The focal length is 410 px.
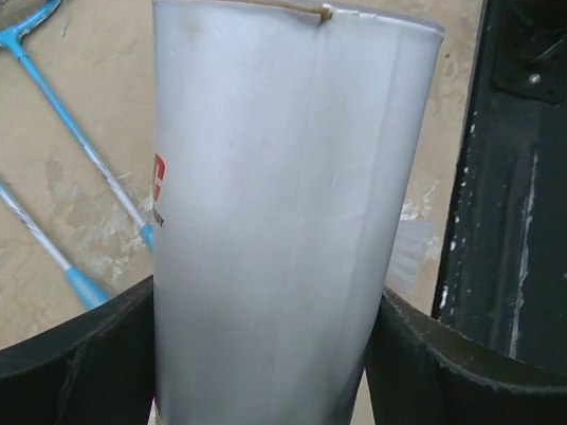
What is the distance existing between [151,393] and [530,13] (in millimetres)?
454

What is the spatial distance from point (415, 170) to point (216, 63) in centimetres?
31.4

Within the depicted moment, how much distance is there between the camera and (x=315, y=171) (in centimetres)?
8.3

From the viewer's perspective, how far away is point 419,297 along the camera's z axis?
0.338 metres

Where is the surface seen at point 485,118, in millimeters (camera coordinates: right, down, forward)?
(187, -87, 380)

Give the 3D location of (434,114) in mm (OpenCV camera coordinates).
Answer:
(140, -91, 382)

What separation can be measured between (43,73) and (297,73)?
1.193ft

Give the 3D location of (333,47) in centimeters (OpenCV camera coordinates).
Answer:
(0.9, -3.1, 7.7)

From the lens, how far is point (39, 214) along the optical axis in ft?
1.076

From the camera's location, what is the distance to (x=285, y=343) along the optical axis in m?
0.090

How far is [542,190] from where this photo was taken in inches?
14.25

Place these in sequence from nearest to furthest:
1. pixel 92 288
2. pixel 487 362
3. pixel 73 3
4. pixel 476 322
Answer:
pixel 487 362 → pixel 92 288 → pixel 476 322 → pixel 73 3

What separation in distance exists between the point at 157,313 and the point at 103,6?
1.215ft

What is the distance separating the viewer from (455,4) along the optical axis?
41.6 centimetres

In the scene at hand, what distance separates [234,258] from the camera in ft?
0.282

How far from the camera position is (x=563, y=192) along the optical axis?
1.191 ft

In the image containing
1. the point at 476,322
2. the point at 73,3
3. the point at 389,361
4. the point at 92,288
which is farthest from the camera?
the point at 73,3

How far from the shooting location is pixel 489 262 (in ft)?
1.129

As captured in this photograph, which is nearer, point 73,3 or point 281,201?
point 281,201

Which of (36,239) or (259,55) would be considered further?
(36,239)

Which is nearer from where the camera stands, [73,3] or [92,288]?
[92,288]

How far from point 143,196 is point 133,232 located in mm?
31

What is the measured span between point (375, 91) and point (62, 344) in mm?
81
